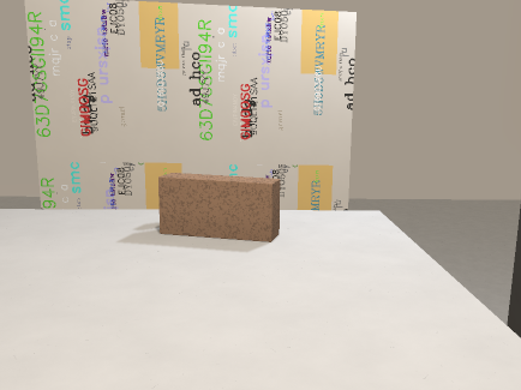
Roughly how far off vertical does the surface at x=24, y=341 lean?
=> 90 degrees
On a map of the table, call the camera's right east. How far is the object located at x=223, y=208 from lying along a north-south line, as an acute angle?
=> 75 degrees
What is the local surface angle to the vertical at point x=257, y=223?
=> 0 degrees
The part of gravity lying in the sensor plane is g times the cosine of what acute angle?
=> 10 degrees
